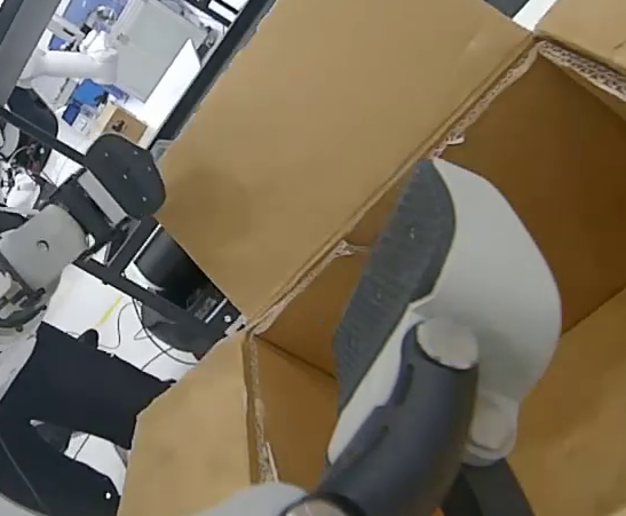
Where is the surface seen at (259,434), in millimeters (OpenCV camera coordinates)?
(-31, 93, 314)

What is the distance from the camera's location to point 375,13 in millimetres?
295

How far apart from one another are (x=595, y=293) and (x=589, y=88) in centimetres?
14.0

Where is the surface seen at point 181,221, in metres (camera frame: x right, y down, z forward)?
(-0.086, -0.017, 0.362)

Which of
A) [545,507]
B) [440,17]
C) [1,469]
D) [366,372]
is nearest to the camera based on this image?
[366,372]

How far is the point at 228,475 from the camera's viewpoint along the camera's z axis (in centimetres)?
30.6

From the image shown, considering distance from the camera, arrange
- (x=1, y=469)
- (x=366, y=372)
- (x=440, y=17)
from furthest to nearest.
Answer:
(x=1, y=469)
(x=440, y=17)
(x=366, y=372)

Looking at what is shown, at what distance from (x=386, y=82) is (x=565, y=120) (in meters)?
0.088

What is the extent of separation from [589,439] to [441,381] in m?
0.315

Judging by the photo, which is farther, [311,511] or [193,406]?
[193,406]

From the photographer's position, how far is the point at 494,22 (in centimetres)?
29.0

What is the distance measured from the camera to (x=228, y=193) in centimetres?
34.8

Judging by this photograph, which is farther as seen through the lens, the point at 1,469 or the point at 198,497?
the point at 1,469

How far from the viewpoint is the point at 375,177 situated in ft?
1.071

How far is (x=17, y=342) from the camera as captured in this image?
407 mm

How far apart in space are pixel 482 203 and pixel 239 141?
25.6cm

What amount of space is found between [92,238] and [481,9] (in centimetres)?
25.3

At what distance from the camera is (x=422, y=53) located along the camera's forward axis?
11.77 inches

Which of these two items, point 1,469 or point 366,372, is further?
point 1,469

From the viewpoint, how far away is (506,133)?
1.022ft

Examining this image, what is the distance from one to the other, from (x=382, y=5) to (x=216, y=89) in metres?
0.107

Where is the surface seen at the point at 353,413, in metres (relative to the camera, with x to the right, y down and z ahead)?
(0.004, 0.022, 0.087)

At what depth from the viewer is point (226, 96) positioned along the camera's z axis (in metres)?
0.329
